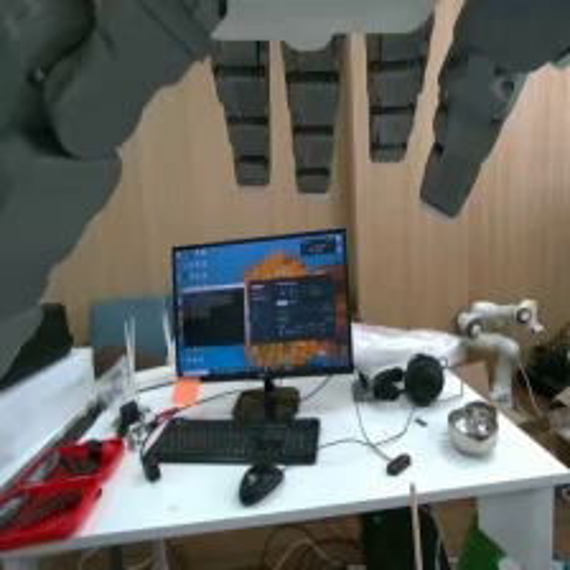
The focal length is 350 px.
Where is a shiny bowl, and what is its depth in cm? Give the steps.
Location: (474, 428)
Edges: (473, 403), (473, 454)
Size in pixels = 454 − 403 = 51 px
Physical size ≈ 11.6 cm
Distance from the camera = focal length × physical size / size in pixels = 350 × 11.6 / 51 = 79.6 cm
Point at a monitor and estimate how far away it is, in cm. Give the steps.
Location: (263, 306)
Edges: (177, 310), (347, 302)
Size in pixels = √((347 − 177)² + (310 − 302)²) = 170 px
Physical size ≈ 52.2 cm
Distance from the camera = focal length × physical size / size in pixels = 350 × 52.2 / 170 = 107.5 cm
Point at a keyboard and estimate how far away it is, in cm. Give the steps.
Location: (281, 441)
Edges: (159, 440), (316, 443)
Size in pixels = √((316 − 159)² + (443 − 440)²) = 157 px
Physical size ≈ 42.6 cm
Distance from the camera = focal length × physical size / size in pixels = 350 × 42.6 / 157 = 95.0 cm
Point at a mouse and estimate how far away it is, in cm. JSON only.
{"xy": [260, 479], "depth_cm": 73.2}
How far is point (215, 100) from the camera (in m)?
2.641
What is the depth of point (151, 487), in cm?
79.2
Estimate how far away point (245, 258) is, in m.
1.064
